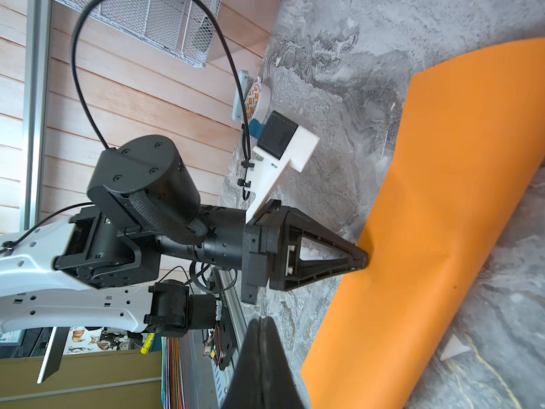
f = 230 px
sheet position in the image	(444, 230)
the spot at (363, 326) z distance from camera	19.0 cm.
